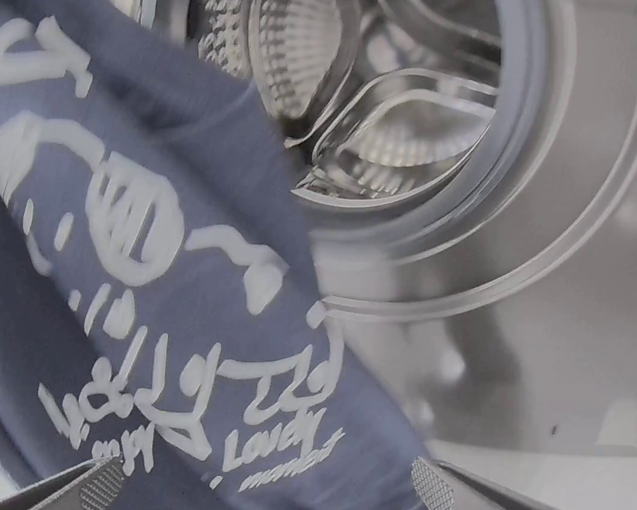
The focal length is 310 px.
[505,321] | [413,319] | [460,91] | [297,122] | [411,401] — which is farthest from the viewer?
[297,122]

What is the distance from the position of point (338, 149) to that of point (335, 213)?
266 mm

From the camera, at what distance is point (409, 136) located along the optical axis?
477 millimetres

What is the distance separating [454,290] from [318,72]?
415 mm

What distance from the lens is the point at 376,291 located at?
289 mm

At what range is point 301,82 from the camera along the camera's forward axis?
515mm

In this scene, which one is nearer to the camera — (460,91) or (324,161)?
(460,91)

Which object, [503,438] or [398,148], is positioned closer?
[503,438]

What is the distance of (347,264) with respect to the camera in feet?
0.940

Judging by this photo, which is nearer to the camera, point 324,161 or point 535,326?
point 535,326

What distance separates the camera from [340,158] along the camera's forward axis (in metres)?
0.555

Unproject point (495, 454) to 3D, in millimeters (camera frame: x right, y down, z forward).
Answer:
(232, 235, 320)

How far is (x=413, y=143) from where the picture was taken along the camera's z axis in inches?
18.78

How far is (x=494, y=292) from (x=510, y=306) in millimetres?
17

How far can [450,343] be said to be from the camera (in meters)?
0.270

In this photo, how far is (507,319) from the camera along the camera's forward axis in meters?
0.230

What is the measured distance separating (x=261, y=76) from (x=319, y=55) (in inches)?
5.13

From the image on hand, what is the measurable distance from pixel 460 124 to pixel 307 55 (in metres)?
0.260

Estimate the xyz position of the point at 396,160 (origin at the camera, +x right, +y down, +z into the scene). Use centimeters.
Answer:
(12.5, -15.2, 49.8)

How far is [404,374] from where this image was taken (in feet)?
1.058

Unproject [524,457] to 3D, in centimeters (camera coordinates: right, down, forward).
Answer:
(25.9, 22.6, 29.6)

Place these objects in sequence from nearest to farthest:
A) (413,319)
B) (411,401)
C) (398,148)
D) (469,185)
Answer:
(469,185), (413,319), (411,401), (398,148)

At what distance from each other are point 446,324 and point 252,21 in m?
0.564
